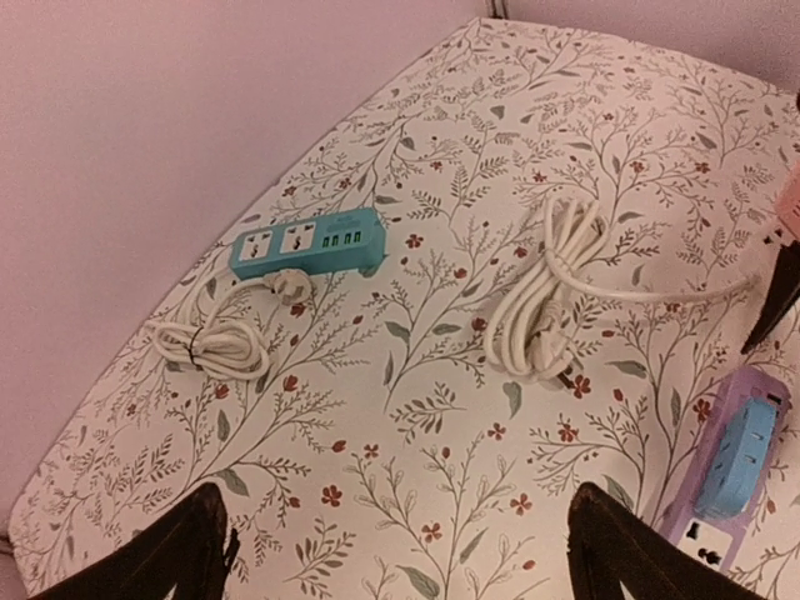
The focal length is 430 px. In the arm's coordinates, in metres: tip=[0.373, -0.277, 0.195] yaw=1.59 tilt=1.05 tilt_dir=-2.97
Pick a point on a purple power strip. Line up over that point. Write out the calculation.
Purple power strip: pixel (698, 536)
Going straight down, the gripper lands at: (474, 535)
Gap right in the picture ≈ 0.139 m
Gap up in the picture ≈ -0.025 m
Picture right, in the arm's axes = (cos(yaw), sin(yaw)) = (cos(1.59), sin(1.59)) = (-0.019, 1.000)
Picture up, in the arm's axes = (-sin(yaw), cos(yaw)) = (-1.000, -0.019)
Move = gap right · picture right + gap up · picture up = 0.139 · (-0.019, 1.000) + (-0.025) · (-1.000, -0.019) = (0.022, 0.139) m
Target = tip + move = (0.373, -0.277) + (0.022, 0.139) = (0.395, -0.138) m
Length of the move = √(0.022² + 0.139²) = 0.141 m
Lined up already (within 0.02 m)? 0.141 ≥ 0.02, so no
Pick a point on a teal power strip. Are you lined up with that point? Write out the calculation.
Teal power strip: pixel (343, 240)
Going straight down, the gripper lands at: (474, 535)
Gap right in the picture ≈ -0.096 m
Gap up in the picture ≈ 0.247 m
Picture right, in the arm's axes = (cos(yaw), sin(yaw)) = (cos(1.59), sin(1.59)) = (-0.019, 1.000)
Picture up, in the arm's axes = (-sin(yaw), cos(yaw)) = (-1.000, -0.019)
Move = gap right · picture right + gap up · picture up = -0.096 · (-0.019, 1.000) + 0.247 · (-1.000, -0.019) = (-0.245, -0.101) m
Target = tip + move = (0.373, -0.277) + (-0.245, -0.101) = (0.128, -0.378) m
Length of the move = √((-0.245)² + (-0.101)²) = 0.265 m
Lined up (within 0.02 m)? 0.265 ≥ 0.02, so no
